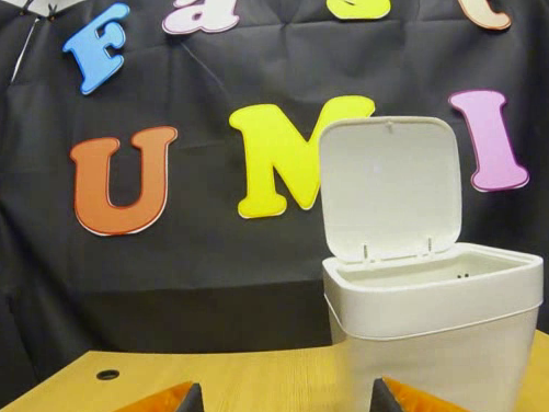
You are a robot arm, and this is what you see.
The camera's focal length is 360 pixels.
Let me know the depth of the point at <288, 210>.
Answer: About 29.4 inches
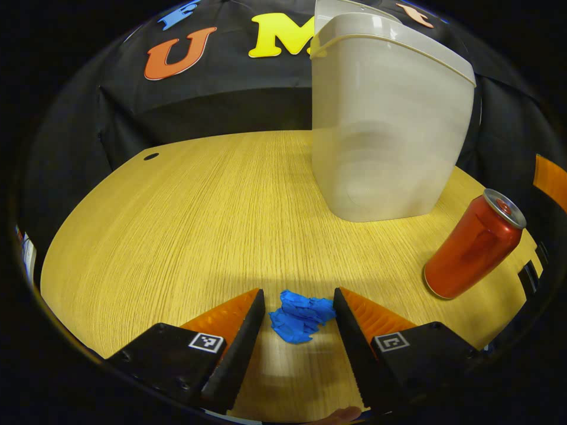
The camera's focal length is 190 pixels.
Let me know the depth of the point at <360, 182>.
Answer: About 7.9 inches
